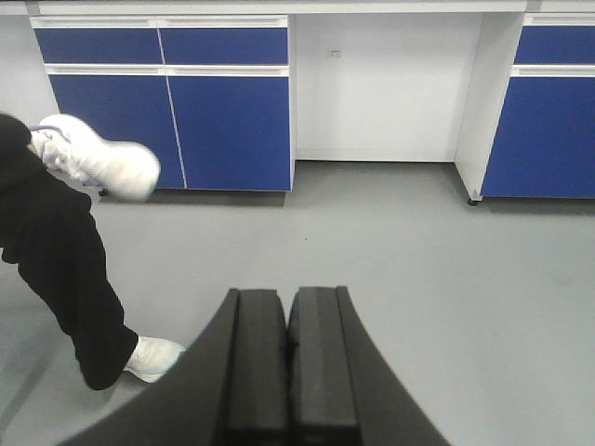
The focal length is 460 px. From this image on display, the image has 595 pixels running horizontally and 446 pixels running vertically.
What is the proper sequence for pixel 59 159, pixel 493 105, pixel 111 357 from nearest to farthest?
pixel 59 159, pixel 111 357, pixel 493 105

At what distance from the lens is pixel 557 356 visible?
1139mm

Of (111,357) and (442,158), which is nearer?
(111,357)

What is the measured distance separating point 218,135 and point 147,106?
0.825 ft

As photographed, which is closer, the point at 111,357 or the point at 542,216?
the point at 111,357

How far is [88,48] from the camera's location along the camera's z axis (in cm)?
144.7

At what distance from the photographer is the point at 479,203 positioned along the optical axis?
170.7cm

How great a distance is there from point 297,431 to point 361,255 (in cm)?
144.0

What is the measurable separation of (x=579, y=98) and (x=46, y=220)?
1462 mm

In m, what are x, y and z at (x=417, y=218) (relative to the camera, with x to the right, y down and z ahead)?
(0.468, 0.051, 1.644)

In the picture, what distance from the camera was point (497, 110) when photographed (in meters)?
1.462

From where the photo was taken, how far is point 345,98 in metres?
1.818

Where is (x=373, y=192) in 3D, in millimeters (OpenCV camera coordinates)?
(338, -45, 1797)

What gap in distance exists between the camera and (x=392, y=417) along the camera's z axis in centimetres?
7.4

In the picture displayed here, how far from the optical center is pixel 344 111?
6.064 feet

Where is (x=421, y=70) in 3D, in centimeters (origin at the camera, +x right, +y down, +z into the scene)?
(50.5, -50.5, 173.2)

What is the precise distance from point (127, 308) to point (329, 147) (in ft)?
3.419

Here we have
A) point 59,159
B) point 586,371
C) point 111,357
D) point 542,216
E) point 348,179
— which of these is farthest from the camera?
point 348,179

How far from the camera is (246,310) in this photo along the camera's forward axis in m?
0.107

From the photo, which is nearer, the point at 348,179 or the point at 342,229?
the point at 342,229

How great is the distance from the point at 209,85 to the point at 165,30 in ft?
0.670

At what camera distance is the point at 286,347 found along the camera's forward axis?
0.097 m

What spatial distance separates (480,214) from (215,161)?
0.967 m
